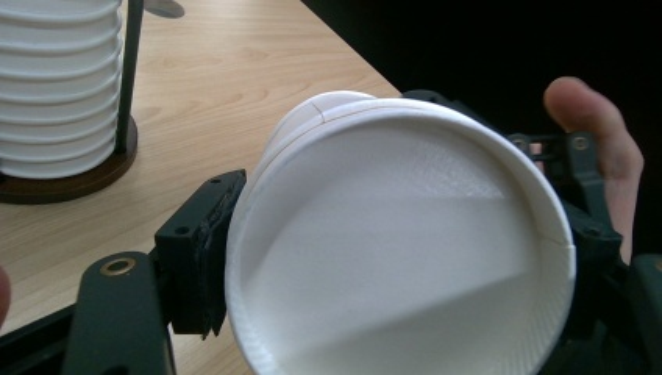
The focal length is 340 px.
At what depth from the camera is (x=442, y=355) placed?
0.080 meters

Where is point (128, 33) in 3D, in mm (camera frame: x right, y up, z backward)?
(-104, 80, -175)

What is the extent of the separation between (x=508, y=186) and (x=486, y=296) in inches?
1.04

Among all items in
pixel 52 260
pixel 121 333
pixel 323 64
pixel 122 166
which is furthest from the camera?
pixel 323 64

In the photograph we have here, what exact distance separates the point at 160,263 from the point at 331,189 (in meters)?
0.039

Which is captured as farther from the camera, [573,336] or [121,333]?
[573,336]

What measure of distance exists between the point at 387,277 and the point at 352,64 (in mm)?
463

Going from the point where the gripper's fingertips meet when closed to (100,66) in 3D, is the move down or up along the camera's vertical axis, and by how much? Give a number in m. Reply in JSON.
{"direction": "up", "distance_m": 0.069}

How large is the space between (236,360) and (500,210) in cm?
17.2

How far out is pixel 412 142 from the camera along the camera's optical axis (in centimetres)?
7.3

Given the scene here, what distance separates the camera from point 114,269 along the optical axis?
2.56 inches

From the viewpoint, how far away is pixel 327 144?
71 millimetres

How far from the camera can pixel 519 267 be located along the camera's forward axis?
79mm

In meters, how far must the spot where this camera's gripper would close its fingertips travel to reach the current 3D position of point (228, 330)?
0.136

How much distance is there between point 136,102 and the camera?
28.2 centimetres

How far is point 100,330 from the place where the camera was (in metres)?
0.050

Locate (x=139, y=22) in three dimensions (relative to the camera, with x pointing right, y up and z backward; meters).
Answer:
(-0.098, 0.085, -0.174)

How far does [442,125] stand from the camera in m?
0.071

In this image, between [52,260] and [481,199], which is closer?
[481,199]

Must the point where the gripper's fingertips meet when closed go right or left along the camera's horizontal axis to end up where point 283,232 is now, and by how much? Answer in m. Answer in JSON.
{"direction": "left", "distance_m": 0.021}

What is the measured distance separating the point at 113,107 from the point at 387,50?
1.266m

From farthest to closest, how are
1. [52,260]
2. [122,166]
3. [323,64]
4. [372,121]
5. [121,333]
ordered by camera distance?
[323,64]
[122,166]
[52,260]
[372,121]
[121,333]

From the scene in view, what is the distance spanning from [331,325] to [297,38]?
470 mm

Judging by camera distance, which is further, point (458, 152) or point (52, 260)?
point (52, 260)

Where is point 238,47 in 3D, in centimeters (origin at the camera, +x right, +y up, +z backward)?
(-10.8, 16.5, -40.0)

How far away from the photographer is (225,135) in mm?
301

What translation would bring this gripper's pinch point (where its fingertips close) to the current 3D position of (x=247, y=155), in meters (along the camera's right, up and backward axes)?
(-0.082, 0.034, -0.183)
